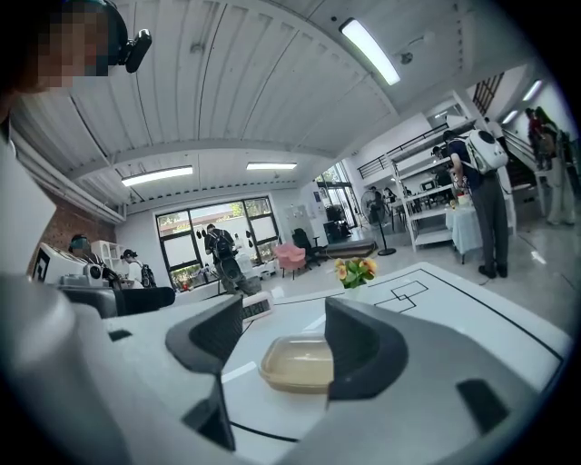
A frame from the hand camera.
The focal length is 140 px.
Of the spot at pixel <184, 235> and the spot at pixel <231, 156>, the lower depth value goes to the spot at pixel <231, 156>.
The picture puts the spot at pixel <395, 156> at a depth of 7 ft.
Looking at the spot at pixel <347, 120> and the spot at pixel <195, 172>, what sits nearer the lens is the spot at pixel <347, 120>.
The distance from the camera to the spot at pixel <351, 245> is 11 ft.
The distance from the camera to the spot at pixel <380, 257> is 8 ft.
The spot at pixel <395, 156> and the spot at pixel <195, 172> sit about 13 ft from each other.
